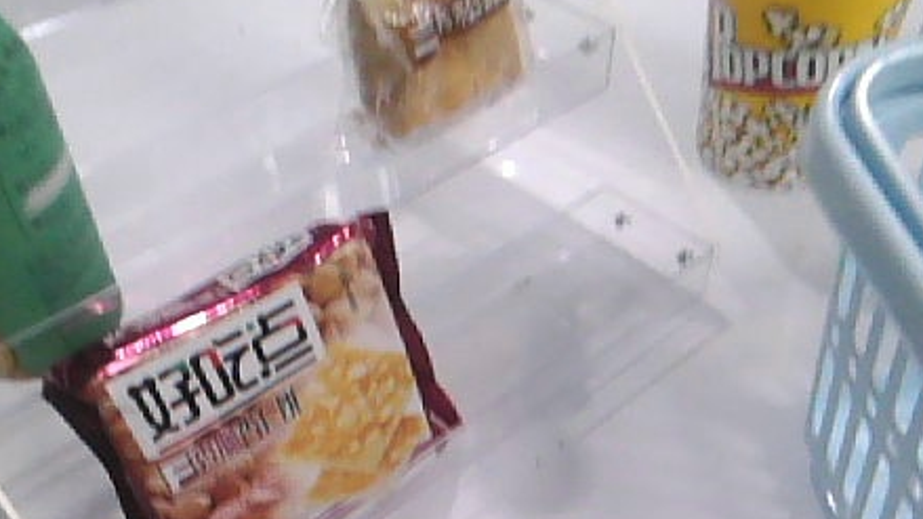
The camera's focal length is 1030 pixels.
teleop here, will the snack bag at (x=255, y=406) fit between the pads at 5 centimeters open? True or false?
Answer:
False.
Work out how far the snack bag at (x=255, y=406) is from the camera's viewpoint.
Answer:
About 38.7 centimeters.
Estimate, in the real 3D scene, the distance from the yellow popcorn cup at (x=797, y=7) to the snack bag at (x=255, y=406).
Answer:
About 33.8 centimeters.
